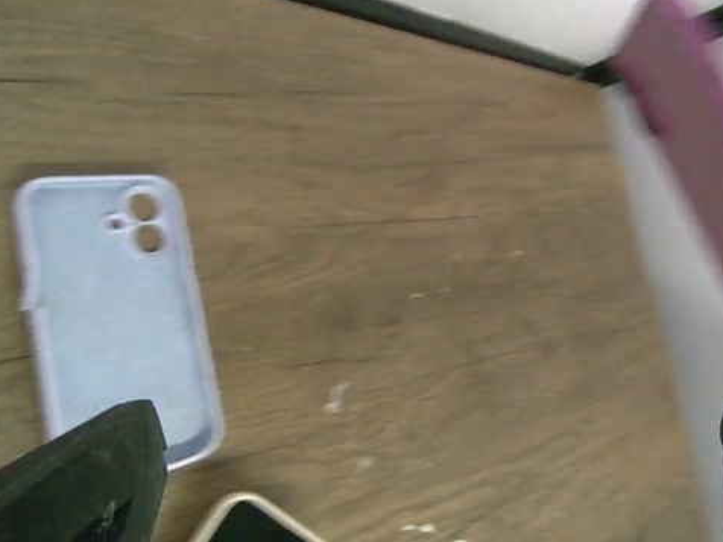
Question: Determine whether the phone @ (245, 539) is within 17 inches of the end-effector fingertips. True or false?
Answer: true

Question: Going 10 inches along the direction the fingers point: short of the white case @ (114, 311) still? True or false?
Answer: false

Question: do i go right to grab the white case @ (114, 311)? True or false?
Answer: false

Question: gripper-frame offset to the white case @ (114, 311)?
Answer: 6.4 inches left, 3.8 inches down, 7.1 inches forward

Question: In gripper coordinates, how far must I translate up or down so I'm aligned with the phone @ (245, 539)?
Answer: 7.8 inches down

